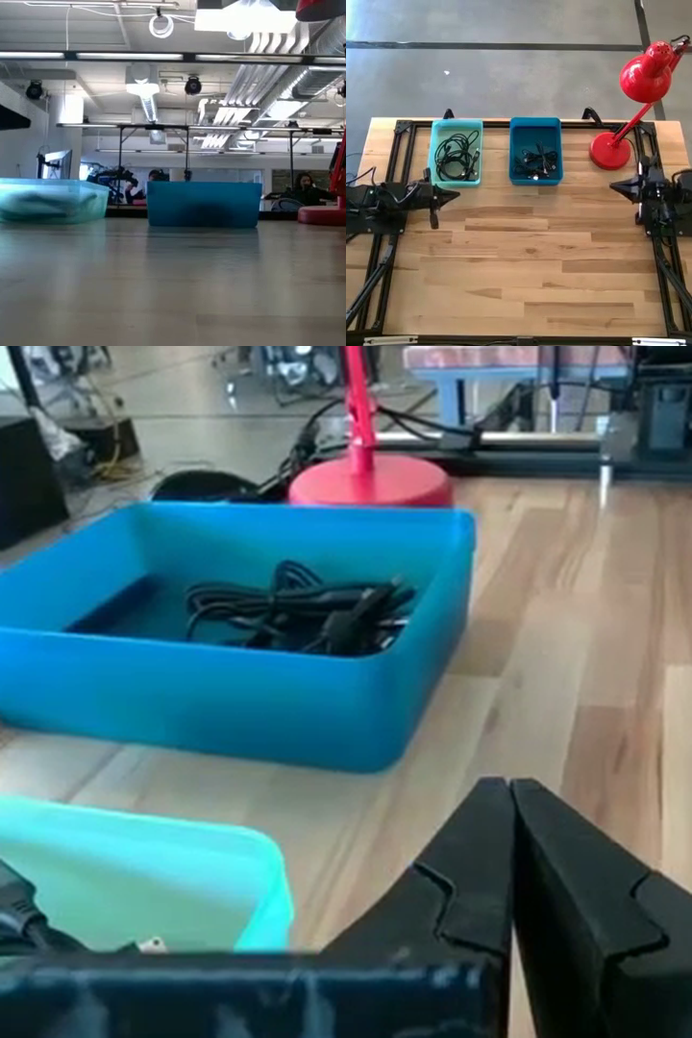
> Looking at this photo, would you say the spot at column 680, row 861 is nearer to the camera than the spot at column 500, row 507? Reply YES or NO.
YES
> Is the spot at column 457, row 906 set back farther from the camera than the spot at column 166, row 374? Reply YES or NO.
NO
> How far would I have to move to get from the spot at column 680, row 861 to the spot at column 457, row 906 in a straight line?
229 mm
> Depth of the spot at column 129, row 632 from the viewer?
488 mm
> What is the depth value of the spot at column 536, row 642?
412 mm
